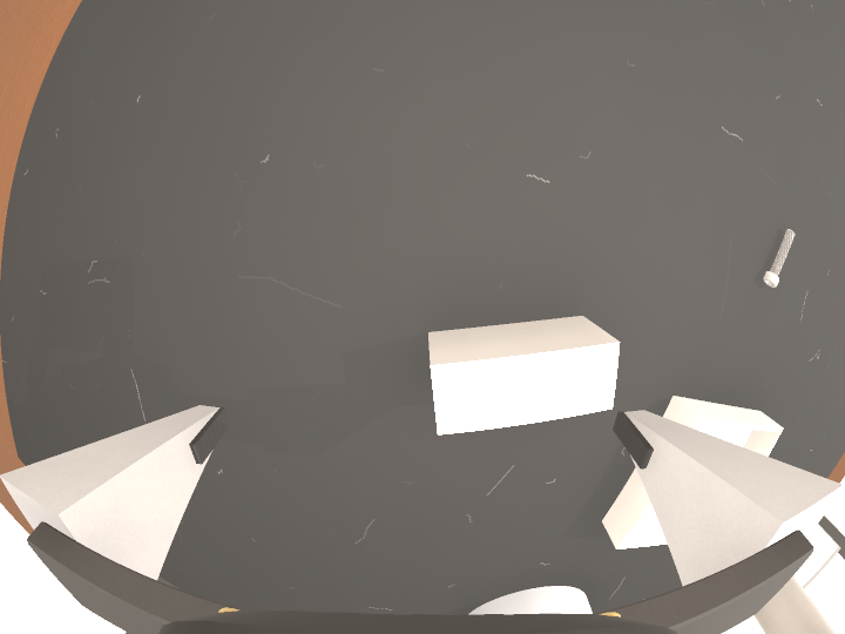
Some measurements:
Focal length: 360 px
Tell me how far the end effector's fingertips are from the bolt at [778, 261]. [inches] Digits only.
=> 7.9
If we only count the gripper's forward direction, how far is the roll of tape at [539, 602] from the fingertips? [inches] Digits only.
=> 1.5
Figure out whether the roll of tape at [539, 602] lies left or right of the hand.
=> right
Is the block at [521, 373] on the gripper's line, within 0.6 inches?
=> No.
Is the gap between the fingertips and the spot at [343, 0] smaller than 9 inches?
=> Yes.
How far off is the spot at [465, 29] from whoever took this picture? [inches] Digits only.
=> 4.2
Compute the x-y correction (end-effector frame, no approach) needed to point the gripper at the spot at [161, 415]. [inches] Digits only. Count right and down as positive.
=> (-5.4, +1.7)
